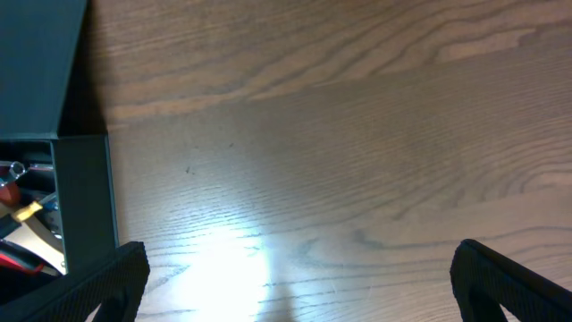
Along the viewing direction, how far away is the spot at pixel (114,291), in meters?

0.078 m

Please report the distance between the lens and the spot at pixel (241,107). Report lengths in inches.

13.1 in

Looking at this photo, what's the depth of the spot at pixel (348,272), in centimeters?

36.8 cm

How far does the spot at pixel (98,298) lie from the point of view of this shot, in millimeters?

71 mm

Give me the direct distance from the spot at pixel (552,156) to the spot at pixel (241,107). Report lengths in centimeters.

38.7 cm

